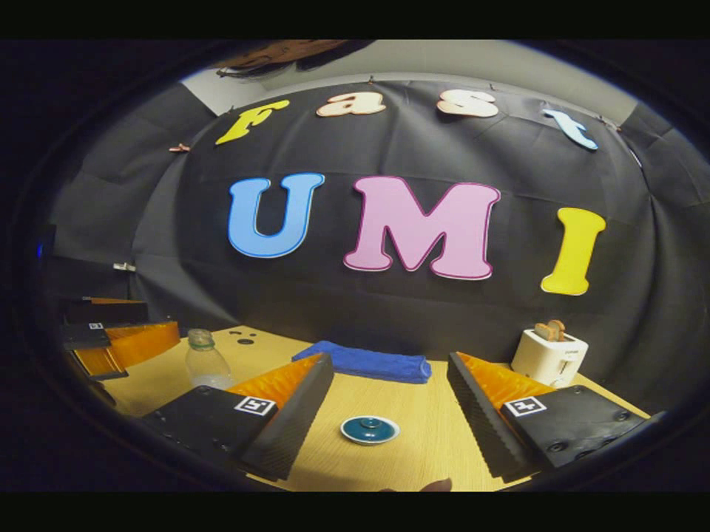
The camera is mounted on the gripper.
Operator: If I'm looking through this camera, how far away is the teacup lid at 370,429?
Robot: 255 millimeters
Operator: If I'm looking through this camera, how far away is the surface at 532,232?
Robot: 444 millimeters
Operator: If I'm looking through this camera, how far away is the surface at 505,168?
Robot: 449 millimeters
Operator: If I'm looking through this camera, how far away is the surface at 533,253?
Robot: 449 millimeters
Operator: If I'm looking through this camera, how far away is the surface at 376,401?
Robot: 387 millimeters
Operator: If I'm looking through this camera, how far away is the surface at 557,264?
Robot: 426 millimeters
